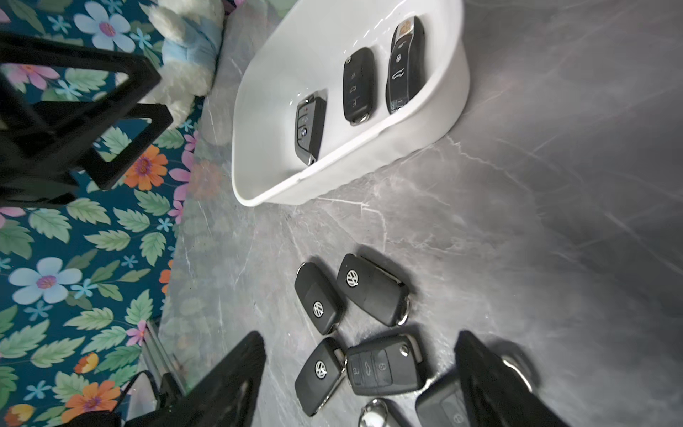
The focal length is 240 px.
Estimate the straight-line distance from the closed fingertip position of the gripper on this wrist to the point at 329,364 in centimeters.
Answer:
13.0

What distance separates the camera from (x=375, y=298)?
18.4cm

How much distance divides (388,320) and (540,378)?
87 mm

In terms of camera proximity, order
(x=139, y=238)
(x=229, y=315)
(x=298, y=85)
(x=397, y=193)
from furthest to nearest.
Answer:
(x=139, y=238) > (x=229, y=315) > (x=298, y=85) > (x=397, y=193)

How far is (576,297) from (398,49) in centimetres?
19.5

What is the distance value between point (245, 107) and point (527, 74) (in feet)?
0.881

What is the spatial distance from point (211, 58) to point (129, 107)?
0.520m

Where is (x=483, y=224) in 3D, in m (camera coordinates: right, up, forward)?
(0.086, -0.010, 0.157)

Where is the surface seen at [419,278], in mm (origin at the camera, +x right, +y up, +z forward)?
(51, -49, 179)

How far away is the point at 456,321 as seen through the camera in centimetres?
15.9

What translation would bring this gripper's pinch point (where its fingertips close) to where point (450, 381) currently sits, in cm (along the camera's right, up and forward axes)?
(5.9, -4.7, 4.9)

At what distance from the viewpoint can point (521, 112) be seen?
0.500 feet

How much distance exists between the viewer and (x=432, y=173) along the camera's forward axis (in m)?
0.184

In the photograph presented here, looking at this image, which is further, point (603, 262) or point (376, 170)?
point (376, 170)

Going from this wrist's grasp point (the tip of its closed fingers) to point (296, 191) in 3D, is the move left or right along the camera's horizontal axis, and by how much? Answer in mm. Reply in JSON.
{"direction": "left", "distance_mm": 49}

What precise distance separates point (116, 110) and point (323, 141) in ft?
0.563

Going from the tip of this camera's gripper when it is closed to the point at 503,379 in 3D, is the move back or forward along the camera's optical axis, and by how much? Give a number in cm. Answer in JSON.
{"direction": "back", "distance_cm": 2.7}

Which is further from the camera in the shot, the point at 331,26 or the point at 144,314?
the point at 144,314

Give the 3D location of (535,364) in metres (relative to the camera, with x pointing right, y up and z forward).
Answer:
(0.100, -0.080, 0.131)

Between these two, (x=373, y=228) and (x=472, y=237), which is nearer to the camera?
(x=472, y=237)

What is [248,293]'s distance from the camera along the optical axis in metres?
0.326

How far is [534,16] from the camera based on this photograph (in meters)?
0.155

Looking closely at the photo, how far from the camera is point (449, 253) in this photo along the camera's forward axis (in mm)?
168

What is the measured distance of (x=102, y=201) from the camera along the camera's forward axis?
1.771 feet

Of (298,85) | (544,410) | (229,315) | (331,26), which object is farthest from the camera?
(229,315)

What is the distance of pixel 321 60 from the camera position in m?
0.268

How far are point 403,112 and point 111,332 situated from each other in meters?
0.804
